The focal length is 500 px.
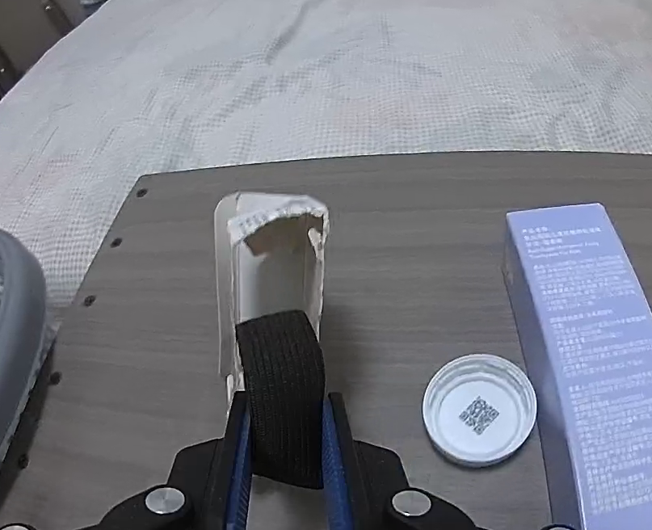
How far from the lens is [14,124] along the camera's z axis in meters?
0.69

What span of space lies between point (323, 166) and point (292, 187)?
0.02 m

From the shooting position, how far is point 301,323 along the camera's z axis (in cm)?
12.7

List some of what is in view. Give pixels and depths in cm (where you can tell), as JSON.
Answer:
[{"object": "lilac box", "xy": [607, 389], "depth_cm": 13.2}, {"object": "round white lid", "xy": [481, 409], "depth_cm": 16.7}, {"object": "opened white milk carton", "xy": [267, 271], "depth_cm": 13.1}, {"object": "black band", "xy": [283, 397]}]

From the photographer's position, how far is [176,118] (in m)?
0.55

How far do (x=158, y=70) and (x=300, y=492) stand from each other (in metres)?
0.66

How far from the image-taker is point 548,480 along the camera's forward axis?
0.14 meters

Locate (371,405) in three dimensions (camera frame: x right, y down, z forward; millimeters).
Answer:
(17, 52, 179)

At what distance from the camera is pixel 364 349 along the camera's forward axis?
0.641ft

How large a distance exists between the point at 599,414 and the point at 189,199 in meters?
0.24

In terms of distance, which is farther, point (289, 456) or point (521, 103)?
point (521, 103)

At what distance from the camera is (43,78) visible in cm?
80.1

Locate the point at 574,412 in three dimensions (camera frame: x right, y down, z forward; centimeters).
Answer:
(7.5, 4.3, 13.0)

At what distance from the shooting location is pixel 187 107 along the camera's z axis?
1.840 feet

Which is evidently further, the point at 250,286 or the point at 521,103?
the point at 521,103

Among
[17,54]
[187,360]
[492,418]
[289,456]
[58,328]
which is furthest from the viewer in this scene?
[17,54]

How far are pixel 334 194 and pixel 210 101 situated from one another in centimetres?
36.8

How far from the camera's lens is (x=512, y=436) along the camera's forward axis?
6.15 inches
